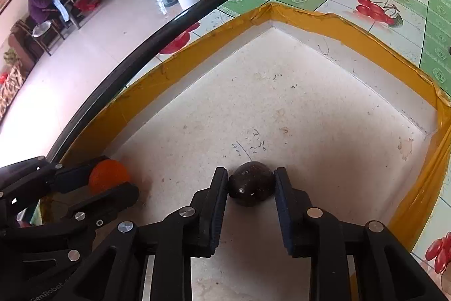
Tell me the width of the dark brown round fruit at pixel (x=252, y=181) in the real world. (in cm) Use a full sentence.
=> The real-world width of the dark brown round fruit at pixel (x=252, y=181) is close to 2.7 cm.
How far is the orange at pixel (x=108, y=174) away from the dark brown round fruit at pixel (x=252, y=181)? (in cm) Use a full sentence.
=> distance from the orange at pixel (x=108, y=174) to the dark brown round fruit at pixel (x=252, y=181) is roughly 9.9 cm
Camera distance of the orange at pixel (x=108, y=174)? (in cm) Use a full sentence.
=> The orange at pixel (x=108, y=174) is at a depth of 11.4 cm.
